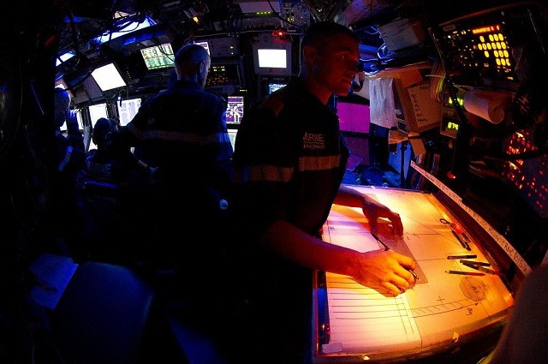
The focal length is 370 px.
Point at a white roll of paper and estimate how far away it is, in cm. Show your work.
Location: (488, 104)
Edge pixels: (464, 99), (509, 107)
Size in the image = √((509 - 464)² + (107 - 99)²) = 46 px
Actual size ≈ 20.2 cm
Depth = focal length · actual size / size in the image = 370 · 20.2 / 46 = 162.5 cm
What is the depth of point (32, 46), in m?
2.417
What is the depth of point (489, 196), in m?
1.905
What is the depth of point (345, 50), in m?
2.022
